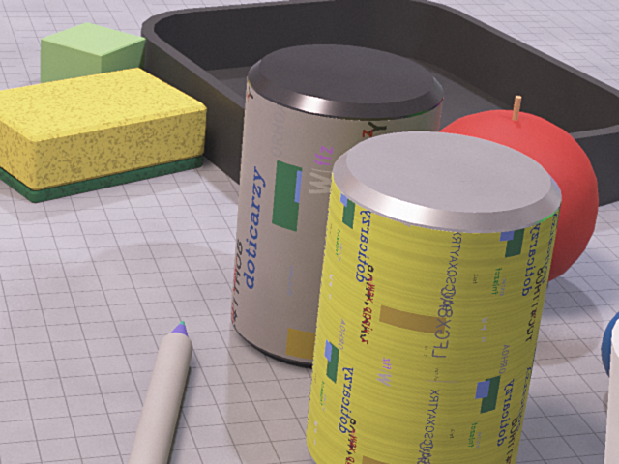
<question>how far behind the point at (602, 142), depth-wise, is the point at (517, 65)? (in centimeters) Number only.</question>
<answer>12.2</answer>
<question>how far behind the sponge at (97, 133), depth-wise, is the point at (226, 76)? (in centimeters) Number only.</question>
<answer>16.8</answer>
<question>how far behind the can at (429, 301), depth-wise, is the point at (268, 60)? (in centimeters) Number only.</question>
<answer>10.5</answer>
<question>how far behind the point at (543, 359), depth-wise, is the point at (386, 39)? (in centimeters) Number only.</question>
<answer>32.5</answer>
